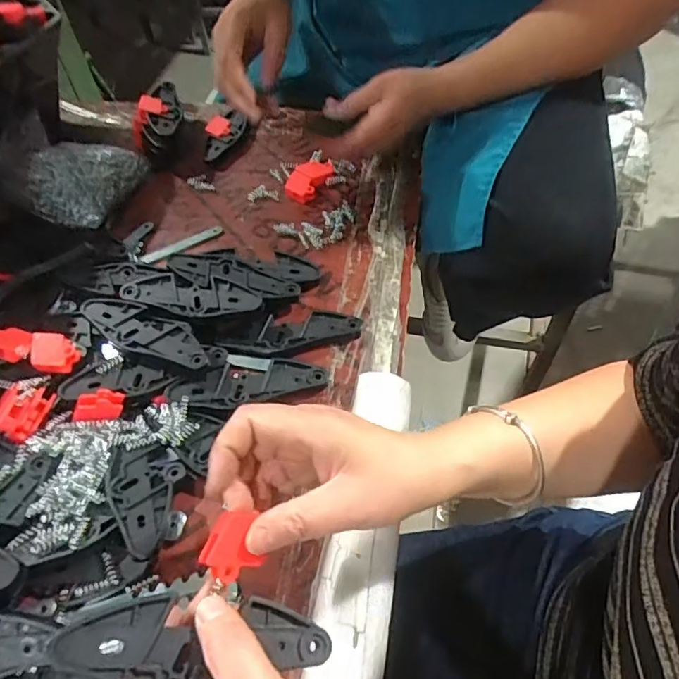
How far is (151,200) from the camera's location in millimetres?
600

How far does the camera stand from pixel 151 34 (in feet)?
7.329

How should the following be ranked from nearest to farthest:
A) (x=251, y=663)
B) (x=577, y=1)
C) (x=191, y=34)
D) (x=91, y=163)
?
(x=251, y=663), (x=577, y=1), (x=91, y=163), (x=191, y=34)

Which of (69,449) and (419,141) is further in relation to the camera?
(419,141)

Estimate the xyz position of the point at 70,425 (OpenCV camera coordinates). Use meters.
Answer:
(-0.200, 0.064, 0.397)

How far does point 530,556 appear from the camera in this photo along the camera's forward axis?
0.464m

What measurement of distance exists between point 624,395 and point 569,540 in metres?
0.177

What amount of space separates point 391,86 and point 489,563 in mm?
437

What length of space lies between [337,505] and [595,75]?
0.485 m

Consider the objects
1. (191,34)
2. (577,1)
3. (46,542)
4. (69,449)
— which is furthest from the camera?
(191,34)

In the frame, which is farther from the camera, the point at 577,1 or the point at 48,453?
the point at 577,1

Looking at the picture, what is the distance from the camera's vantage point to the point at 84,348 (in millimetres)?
434

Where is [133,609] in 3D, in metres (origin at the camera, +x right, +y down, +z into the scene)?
(-0.096, 0.126, 0.249)

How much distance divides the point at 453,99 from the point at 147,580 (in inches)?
19.52

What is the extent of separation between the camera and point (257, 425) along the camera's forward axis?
0.281 m

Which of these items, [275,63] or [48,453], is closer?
[48,453]

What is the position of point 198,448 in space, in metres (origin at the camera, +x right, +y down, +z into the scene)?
(-0.105, 0.081, 0.397)

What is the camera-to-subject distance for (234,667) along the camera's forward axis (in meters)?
0.234

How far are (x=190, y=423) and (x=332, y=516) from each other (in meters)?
0.175

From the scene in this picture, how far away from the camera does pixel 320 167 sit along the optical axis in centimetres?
58.9

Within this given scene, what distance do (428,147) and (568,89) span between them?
5.63 inches

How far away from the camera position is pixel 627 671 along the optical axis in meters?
0.233

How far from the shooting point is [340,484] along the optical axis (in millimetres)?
275
